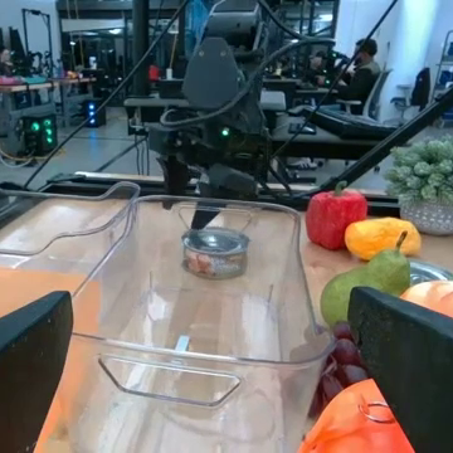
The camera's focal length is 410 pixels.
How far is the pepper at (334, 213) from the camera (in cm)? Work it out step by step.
Real size ≈ 8.6 cm
Edges: (314, 242), (351, 190)
Size in pixels = √((351 − 314)² + (242 − 190)²) = 64 px
Distance = focal length × real size / size in pixels = 410 × 8.6 / 64 = 55.1 cm
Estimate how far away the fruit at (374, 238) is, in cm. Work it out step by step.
Real size ≈ 9.2 cm
Edges: (346, 242), (418, 234)
Size in pixels = √((418 − 346)² + (242 − 234)²) = 72 px
Distance = focal length × real size / size in pixels = 410 × 9.2 / 72 = 52.4 cm
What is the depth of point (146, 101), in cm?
114.0
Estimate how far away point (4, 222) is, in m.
0.651
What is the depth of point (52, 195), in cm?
75.1
